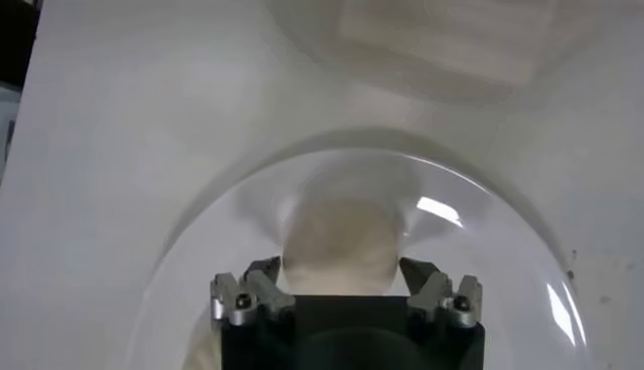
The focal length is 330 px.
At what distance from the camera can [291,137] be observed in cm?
26.1

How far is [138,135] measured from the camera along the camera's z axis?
261 millimetres

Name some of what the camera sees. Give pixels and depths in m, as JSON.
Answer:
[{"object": "cream baozi", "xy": [340, 241], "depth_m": 0.244}, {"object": "plate", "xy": [483, 231], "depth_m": 0.245}]

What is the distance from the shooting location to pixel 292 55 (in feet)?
0.879

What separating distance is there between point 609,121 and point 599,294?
134 mm

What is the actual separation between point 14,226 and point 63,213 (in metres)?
0.037

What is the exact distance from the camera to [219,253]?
24.0 cm

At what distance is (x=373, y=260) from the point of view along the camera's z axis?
0.247 metres

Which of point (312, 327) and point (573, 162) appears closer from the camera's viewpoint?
point (312, 327)

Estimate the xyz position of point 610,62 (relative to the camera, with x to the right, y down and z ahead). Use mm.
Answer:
(228, -101, 266)

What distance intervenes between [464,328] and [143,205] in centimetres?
23.5

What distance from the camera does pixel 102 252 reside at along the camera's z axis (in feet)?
0.828

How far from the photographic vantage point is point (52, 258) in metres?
0.251

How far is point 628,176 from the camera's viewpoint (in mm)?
257

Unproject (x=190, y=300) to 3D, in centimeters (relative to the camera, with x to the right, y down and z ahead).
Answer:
(-9.6, 7.9, 23.7)

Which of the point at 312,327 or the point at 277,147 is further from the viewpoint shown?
the point at 277,147

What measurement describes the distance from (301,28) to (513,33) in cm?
17.2

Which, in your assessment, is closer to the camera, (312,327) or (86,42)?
(312,327)
